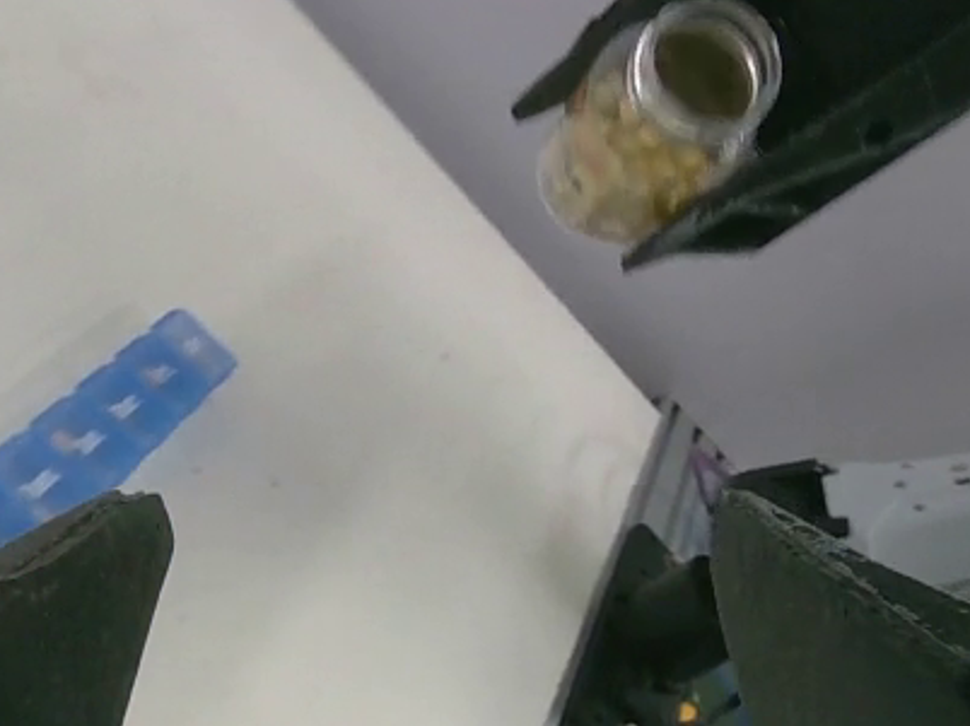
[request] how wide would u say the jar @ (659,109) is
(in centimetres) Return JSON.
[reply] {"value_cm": 5}
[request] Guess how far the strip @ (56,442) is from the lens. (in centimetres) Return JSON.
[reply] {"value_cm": 36}
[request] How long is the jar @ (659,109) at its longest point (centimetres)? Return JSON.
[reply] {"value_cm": 8}
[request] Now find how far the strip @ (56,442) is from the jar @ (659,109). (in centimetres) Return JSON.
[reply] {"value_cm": 25}
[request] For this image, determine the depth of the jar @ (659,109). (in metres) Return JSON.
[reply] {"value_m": 0.24}
